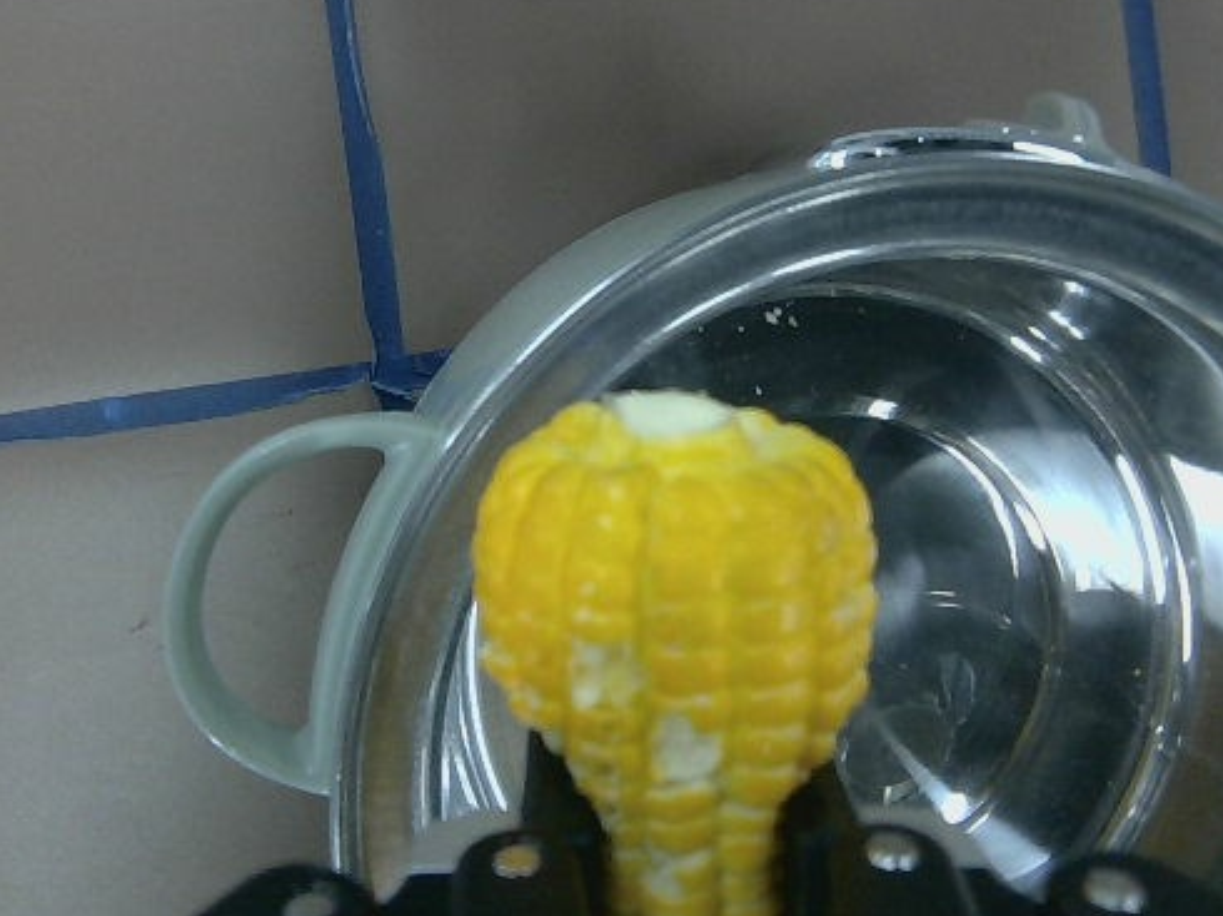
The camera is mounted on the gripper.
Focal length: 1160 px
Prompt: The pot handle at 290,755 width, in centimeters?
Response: Looks like 4 cm.

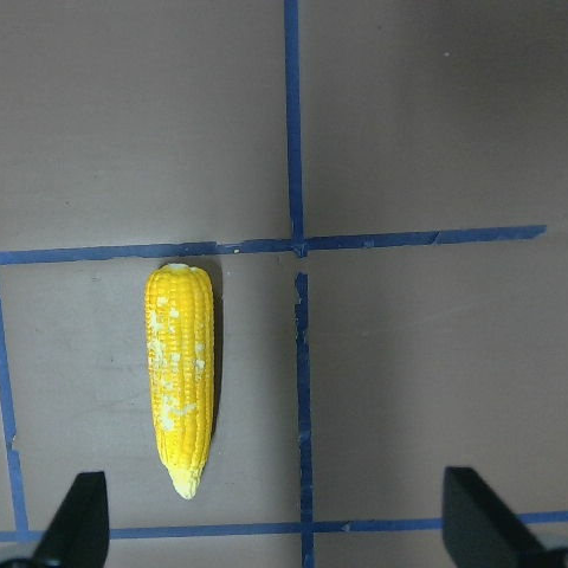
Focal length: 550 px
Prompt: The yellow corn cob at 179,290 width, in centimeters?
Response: Looks like 4 cm.

